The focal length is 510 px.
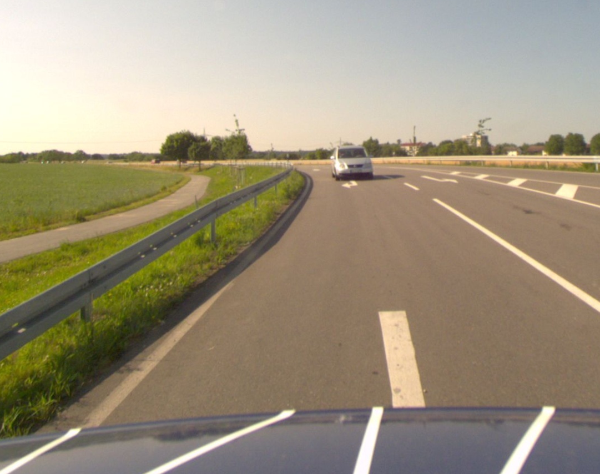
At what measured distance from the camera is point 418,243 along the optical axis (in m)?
8.56

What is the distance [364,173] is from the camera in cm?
2252

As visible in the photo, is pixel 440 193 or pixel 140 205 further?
pixel 140 205

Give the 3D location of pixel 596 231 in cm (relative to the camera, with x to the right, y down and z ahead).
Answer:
(533, -4, 840)

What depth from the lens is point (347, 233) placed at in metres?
9.97

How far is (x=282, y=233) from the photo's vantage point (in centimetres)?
1048

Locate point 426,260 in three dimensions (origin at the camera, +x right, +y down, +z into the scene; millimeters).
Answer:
(1911, 344, 7349)

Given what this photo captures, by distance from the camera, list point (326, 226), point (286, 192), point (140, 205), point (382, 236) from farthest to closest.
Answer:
point (140, 205), point (286, 192), point (326, 226), point (382, 236)

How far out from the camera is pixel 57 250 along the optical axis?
52.7 feet

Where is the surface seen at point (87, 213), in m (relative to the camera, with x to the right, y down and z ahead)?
(-10.67, -1.43, 28.61)

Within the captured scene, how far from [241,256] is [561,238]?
5.44 m

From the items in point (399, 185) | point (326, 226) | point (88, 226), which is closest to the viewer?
point (326, 226)

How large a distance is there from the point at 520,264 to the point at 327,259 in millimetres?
2851

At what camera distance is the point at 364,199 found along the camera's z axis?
1556 centimetres

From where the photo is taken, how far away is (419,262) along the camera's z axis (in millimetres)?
7301

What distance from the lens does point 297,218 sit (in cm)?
1246

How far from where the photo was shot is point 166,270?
7.78m

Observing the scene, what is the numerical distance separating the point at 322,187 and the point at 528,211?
10.6 metres

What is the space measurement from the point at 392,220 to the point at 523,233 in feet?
10.3

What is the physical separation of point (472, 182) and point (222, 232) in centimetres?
1255

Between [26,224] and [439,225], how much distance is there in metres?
19.1

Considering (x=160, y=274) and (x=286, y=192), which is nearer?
(x=160, y=274)

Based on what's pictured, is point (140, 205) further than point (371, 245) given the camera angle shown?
Yes
